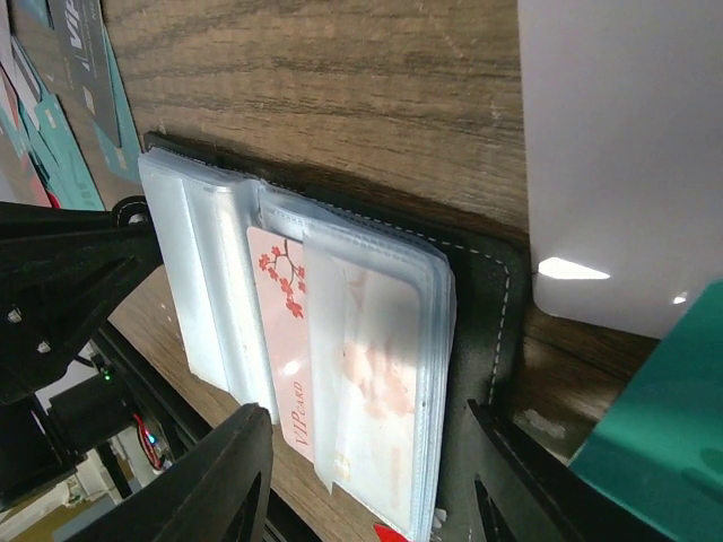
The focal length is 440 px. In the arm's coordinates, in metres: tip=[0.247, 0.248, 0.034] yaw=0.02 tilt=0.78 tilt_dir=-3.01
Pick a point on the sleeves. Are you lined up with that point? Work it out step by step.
Sleeves: pixel (385, 374)
Going straight down, the gripper lands at: (398, 404)
Gap right in the picture ≈ -0.004 m
Gap up in the picture ≈ 0.006 m
Picture right, in the arm's axes = (cos(yaw), sin(yaw)) = (cos(0.02), sin(0.02)) = (1.000, 0.020)
Picture up, in the arm's axes = (-sin(yaw), cos(yaw)) = (-0.020, 1.000)
Move = gap right · picture right + gap up · picture up = -0.004 · (1.000, 0.020) + 0.006 · (-0.020, 1.000) = (-0.004, 0.006) m
New position = tip + move = (0.247, 0.248) + (-0.004, 0.006) = (0.243, 0.254) m
Length of the move = √((-0.004)² + 0.006²) = 0.007 m
Lined up (within 0.02 m)? 0.007 < 0.02, so yes
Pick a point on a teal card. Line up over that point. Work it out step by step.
Teal card: pixel (667, 453)
Going straight down, the gripper lands at: (398, 404)
Gap right in the picture ≈ 0.047 m
Gap up in the picture ≈ 0.014 m (measured in the arm's xy plane; from this camera angle, the point appears below the landing spot)
Picture right, in the arm's axes = (cos(yaw), sin(yaw)) = (cos(0.02), sin(0.02)) = (1.000, 0.020)
Picture up, in the arm's axes = (-sin(yaw), cos(yaw)) = (-0.020, 1.000)
Move = gap right · picture right + gap up · picture up = 0.047 · (1.000, 0.020) + 0.014 · (-0.020, 1.000) = (0.047, 0.015) m
New position = tip + move = (0.247, 0.248) + (0.047, 0.015) = (0.294, 0.263) m
Length of the move = √(0.047² + 0.015²) = 0.049 m
Lined up before moving (within 0.02 m)? 0.049 ≥ 0.02, so no
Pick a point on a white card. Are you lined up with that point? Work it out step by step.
White card: pixel (620, 148)
Going straight down, the gripper lands at: (398, 404)
Gap right in the picture ≈ 0.028 m
Gap up in the picture ≈ 0.061 m
Picture right, in the arm's axes = (cos(yaw), sin(yaw)) = (cos(0.02), sin(0.02)) = (1.000, 0.020)
Picture up, in the arm's axes = (-sin(yaw), cos(yaw)) = (-0.020, 1.000)
Move = gap right · picture right + gap up · picture up = 0.028 · (1.000, 0.020) + 0.061 · (-0.020, 1.000) = (0.027, 0.062) m
New position = tip + move = (0.247, 0.248) + (0.027, 0.062) = (0.274, 0.310) m
Length of the move = √(0.027² + 0.062²) = 0.068 m
Lined up (within 0.02 m)? 0.068 ≥ 0.02, so no
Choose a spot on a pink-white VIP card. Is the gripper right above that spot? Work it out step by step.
Pink-white VIP card: pixel (276, 328)
Going straight down, the gripper lands at: (398, 404)
Gap right in the picture ≈ -0.045 m
Gap up in the picture ≈ -0.001 m
Picture right, in the arm's axes = (cos(yaw), sin(yaw)) = (cos(0.02), sin(0.02)) = (1.000, 0.020)
Picture up, in the arm's axes = (-sin(yaw), cos(yaw)) = (-0.020, 1.000)
Move = gap right · picture right + gap up · picture up = -0.045 · (1.000, 0.020) + (-0.001) · (-0.020, 1.000) = (-0.045, -0.002) m
New position = tip + move = (0.247, 0.248) + (-0.045, -0.002) = (0.202, 0.246) m
Length of the move = √((-0.045)² + (-0.002)²) = 0.045 m
Lined up (within 0.02 m)? 0.045 ≥ 0.02, so no
